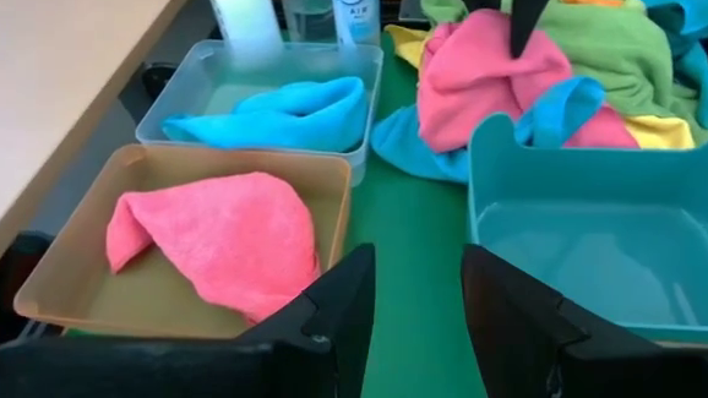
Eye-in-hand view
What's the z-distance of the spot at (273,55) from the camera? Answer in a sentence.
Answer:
From where the picture was taken, the spot at (273,55) is about 54.3 centimeters away.
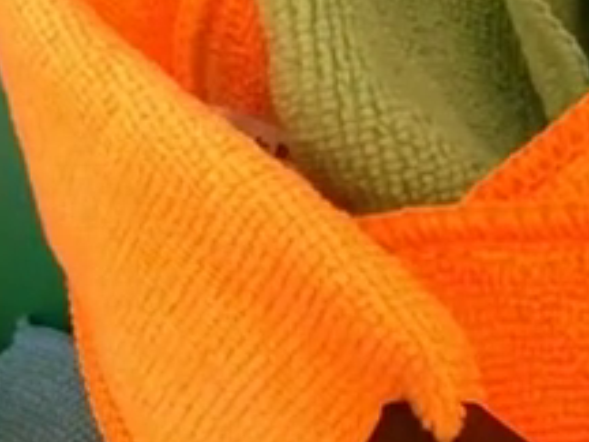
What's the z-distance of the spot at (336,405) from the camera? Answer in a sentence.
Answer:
From where the picture was taken, the spot at (336,405) is about 10.4 centimeters away.
